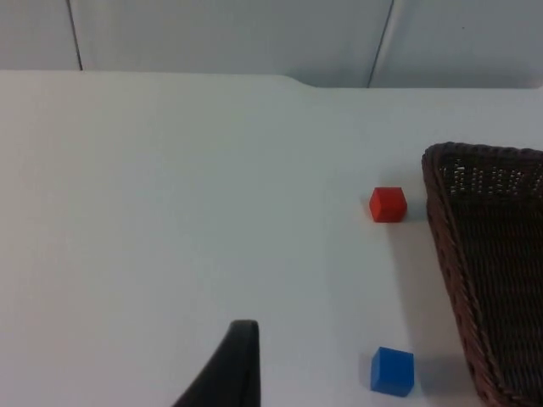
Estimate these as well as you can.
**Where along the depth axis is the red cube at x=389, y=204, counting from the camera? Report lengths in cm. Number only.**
54.3

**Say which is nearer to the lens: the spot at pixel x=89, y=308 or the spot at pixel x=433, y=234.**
spot at pixel x=89, y=308

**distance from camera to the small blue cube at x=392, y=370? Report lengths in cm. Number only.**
42.0

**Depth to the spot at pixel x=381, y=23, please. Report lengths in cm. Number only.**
68.5

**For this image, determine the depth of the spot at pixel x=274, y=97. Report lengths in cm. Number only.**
68.9

